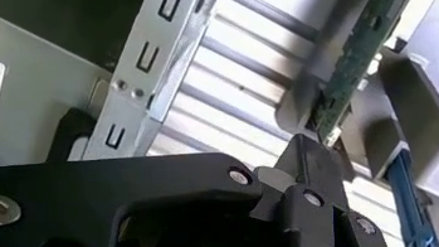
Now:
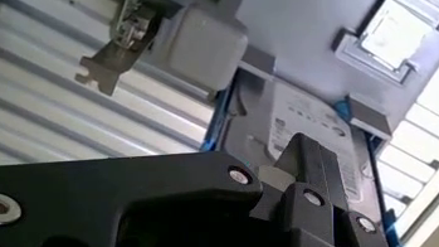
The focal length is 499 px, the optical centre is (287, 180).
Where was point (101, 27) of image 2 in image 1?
[267, 109]
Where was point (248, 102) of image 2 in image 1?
hidden
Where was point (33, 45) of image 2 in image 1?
[202, 126]
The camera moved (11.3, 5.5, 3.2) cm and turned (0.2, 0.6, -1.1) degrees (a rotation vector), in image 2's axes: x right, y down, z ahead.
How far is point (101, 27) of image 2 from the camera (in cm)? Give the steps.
Same point in image 1: (267, 109)
Lens distortion: small
Corrected for the turn = (267, 109) rotated by (-0.2, -0.6, 1.1) degrees = (263, 110)
Disparity in x = 263 − 101 = 162 px
Pixels from centre = 263 − 287 = -24 px
Depth = (focal length × move right − pixels from centre × move ahead) ÷ disparity = (499 × 11.3 − (-24) × 3.2) ÷ 162 = (5638.7 − (-76.8)) ÷ 162 = 5715.5 ÷ 162 = 35.3 cm
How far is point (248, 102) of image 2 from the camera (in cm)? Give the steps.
Same point in image 1: hidden, so can't triangulate
Estimated depth ≈ 29.9 cm
